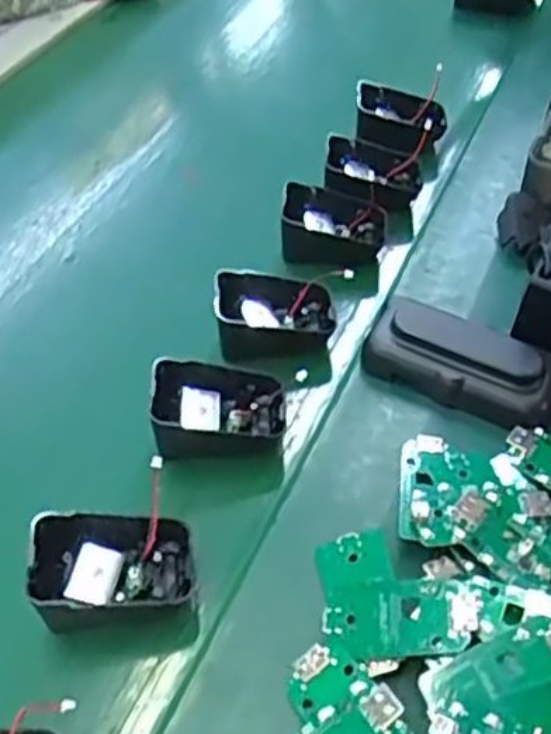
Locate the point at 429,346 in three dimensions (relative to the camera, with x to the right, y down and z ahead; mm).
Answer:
(82, -11, 446)

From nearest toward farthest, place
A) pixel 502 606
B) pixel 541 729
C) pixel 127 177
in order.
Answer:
pixel 541 729
pixel 502 606
pixel 127 177

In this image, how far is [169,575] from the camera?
1.297ft

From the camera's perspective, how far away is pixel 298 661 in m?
0.360

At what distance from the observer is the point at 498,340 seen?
0.451 m

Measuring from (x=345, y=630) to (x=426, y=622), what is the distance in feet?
0.113

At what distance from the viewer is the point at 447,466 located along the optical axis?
41.4cm

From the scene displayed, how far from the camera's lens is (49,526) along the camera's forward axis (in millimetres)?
382

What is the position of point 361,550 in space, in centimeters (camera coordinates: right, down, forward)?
(4.0, 8.3, 39.0)

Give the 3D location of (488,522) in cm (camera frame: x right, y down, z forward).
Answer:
(9.6, 7.0, 38.2)

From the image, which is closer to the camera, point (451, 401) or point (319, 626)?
point (319, 626)

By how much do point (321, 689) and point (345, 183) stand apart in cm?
31.9

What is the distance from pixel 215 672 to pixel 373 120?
41.0 cm

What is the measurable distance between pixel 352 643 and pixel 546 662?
7.8 cm

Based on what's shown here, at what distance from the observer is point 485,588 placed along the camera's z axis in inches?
14.48

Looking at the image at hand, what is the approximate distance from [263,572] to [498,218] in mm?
285

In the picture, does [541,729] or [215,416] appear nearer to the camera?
[541,729]

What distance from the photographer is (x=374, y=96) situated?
623 mm

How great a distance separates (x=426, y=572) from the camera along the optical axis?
0.377m

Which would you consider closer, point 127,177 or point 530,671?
point 530,671

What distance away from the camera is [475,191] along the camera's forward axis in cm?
57.3

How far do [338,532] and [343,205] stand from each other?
0.234 metres

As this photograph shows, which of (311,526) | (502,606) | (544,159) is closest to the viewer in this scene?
(502,606)
